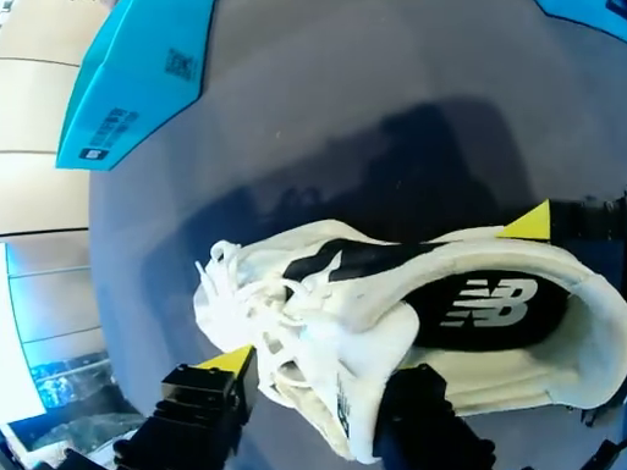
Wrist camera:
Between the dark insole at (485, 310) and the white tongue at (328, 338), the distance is 10 centimetres.
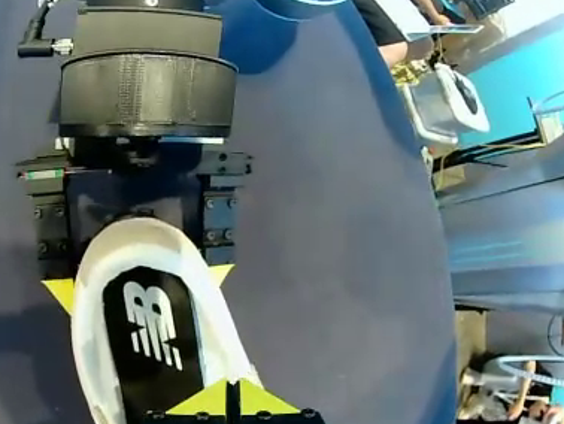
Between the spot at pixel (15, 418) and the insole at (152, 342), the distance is 14 centimetres.
